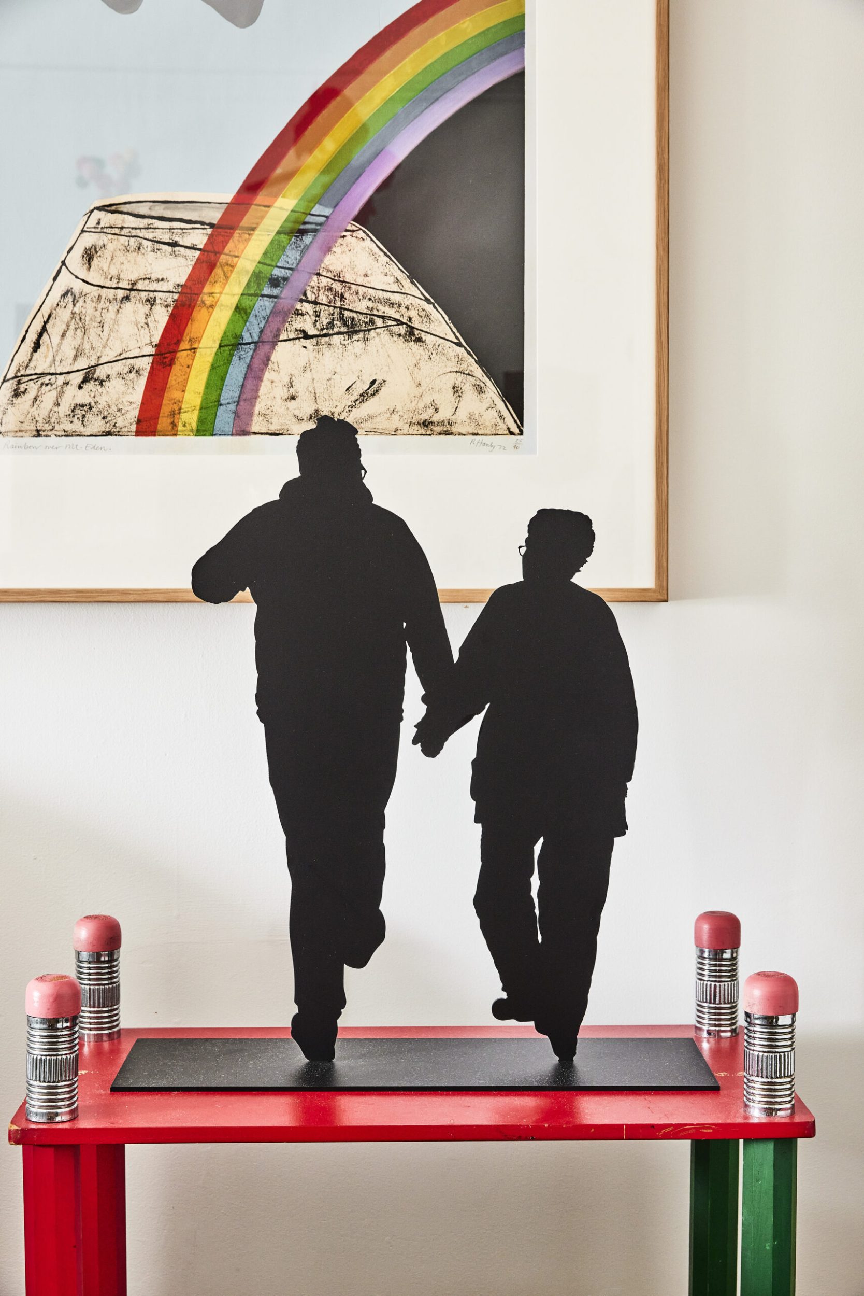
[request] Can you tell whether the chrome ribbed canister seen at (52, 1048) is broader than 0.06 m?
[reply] No.
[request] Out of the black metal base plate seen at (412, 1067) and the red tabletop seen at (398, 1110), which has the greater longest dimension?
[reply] red tabletop
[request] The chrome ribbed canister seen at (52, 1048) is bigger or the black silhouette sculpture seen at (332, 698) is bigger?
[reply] black silhouette sculpture
